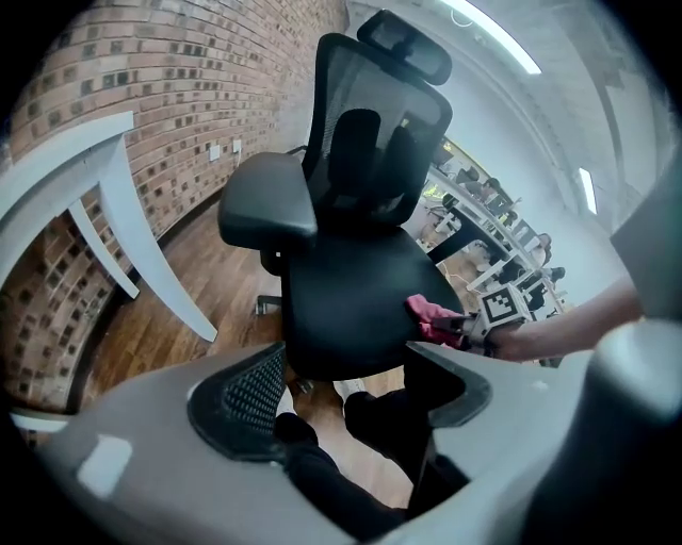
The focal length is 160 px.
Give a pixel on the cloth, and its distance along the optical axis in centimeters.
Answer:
(431,312), 34.9 centimeters

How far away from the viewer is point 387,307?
0.338m

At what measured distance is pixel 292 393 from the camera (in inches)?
20.85

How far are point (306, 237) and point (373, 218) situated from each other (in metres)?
0.518

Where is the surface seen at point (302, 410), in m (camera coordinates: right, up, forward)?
(-0.167, -0.561, 0.500)

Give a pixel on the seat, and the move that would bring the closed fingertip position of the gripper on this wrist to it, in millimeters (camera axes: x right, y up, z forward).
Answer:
(342,286), offset (-12, 15, 216)

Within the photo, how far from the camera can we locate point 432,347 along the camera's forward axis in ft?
0.237

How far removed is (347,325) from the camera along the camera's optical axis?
274 millimetres

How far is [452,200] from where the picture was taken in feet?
6.917

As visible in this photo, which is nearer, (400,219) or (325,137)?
(325,137)

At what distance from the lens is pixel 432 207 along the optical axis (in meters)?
2.764

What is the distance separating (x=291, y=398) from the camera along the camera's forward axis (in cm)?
49.2

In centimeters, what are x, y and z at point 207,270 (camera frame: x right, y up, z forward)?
(-71.8, -1.5, 69.4)

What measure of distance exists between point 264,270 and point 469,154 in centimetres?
397.5

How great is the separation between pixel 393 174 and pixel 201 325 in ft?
2.768

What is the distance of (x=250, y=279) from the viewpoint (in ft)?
2.514

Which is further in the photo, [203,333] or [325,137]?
[203,333]

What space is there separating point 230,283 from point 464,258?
9.345 feet

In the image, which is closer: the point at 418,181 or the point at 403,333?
the point at 403,333
